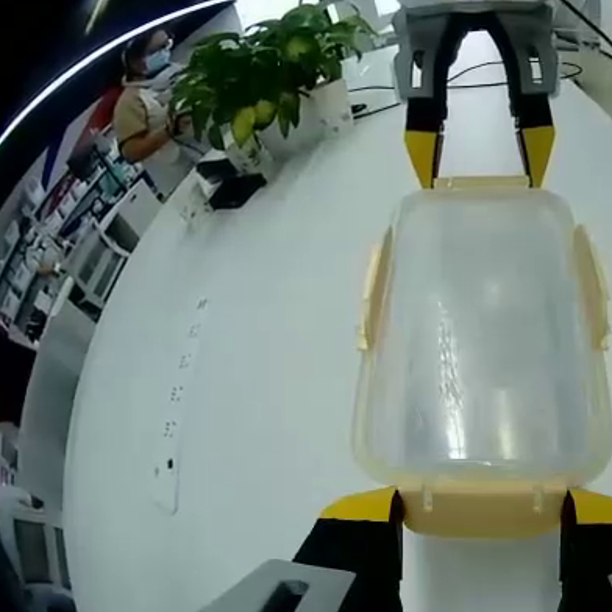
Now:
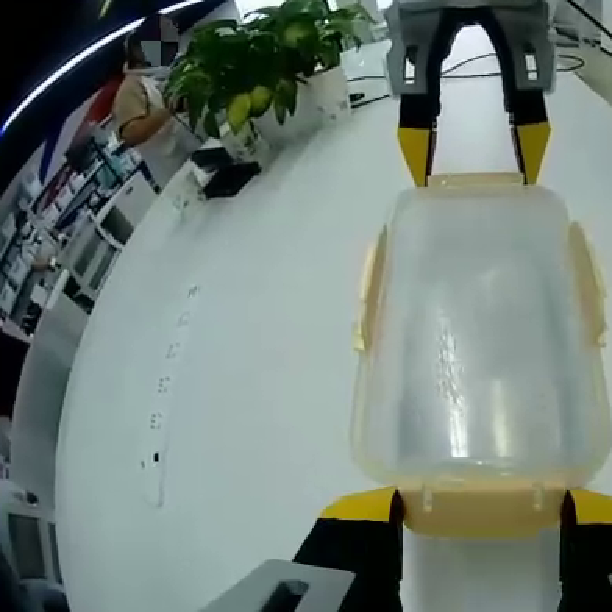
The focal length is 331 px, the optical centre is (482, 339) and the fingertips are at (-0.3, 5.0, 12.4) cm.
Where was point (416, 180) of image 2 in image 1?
[422, 182]
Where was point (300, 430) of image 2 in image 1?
[307, 438]
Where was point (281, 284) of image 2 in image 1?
[290, 297]
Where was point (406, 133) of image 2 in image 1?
[413, 136]
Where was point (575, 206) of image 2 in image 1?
[579, 210]
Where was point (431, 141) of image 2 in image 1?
[438, 144]
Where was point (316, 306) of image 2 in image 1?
[324, 318]
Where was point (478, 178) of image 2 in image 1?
[484, 181]
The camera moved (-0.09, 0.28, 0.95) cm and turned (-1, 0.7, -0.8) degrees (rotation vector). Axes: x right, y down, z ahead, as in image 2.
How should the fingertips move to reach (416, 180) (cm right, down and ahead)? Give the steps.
Match in image 1: (422, 182)
Lens distortion: too large to triangulate
Depth by eye ≈ 18.9 cm
Right of the camera ≈ -4.2 cm
Down from the camera ≈ -10.1 cm
Offset = (right, down, depth) - fingertips = (-4.2, -10.1, 18.9) - (-0.3, 5.0, 12.4) = (-3.9, -15.1, 6.5) cm
Between the fingers? no
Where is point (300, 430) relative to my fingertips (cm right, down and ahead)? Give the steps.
Match in image 1: (307, 438)
Lens distortion: too large to triangulate
Depth by eye ≈ 20.7 cm
Right of the camera ≈ -13.2 cm
Down from the camera ≈ 6.5 cm
Offset = (right, down, depth) - fingertips = (-13.2, 6.5, 20.7) - (-0.3, 5.0, 12.4) = (-12.9, 1.5, 8.3) cm
Between the fingers? no
